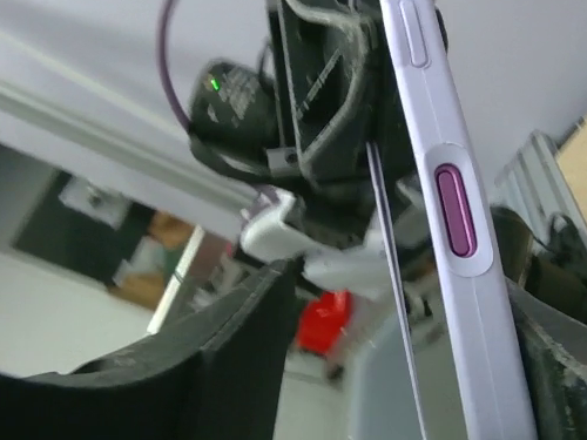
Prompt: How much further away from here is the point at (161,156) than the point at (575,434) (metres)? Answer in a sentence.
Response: I'd say 0.700 m.

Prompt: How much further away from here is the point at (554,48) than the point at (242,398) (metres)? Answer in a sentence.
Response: I'd say 0.471 m.

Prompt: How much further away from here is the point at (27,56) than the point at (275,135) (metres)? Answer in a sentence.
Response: I'd say 0.536 m.

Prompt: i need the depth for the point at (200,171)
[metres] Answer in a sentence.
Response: The depth is 0.773 m.

